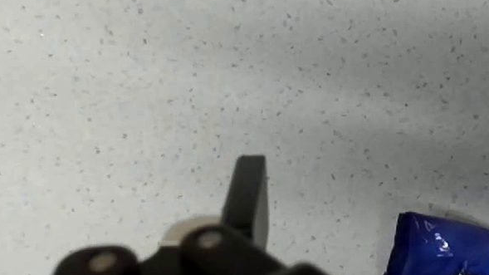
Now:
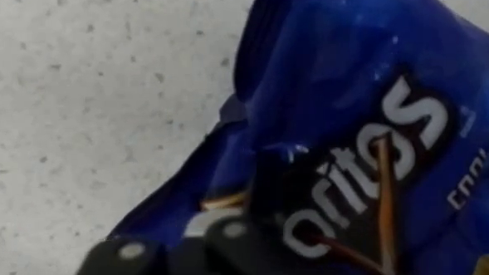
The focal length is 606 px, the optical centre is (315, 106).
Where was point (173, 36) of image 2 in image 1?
[346, 249]
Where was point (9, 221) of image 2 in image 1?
out of view
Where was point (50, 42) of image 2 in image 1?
[289, 260]
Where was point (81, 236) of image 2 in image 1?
out of view
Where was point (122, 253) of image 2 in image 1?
on the gripper
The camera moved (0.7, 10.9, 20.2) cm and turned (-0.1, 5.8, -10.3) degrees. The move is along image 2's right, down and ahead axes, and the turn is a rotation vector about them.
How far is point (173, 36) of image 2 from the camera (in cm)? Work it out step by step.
Same point in image 1: (346, 249)
Lens distortion: small
Without the rotation = (346, 249) rotated by (0.1, -5.8, 10.3) degrees = (259, 246)
Disparity in y = 246 - 36 = 210 px
Pixels from centre = 246 - 106 = 140 px
Depth = (focal length × move down - pixels from centre × move ahead) / disparity = (606 × 10.9 - 140 × 20.2) / 210 = (6605.4 - 2828) / 210 = 3777.4 / 210 = 18.0 cm
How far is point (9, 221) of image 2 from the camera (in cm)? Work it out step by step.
Same point in image 1: out of view, so can't triangulate
Depth by eye ≈ 20.4 cm
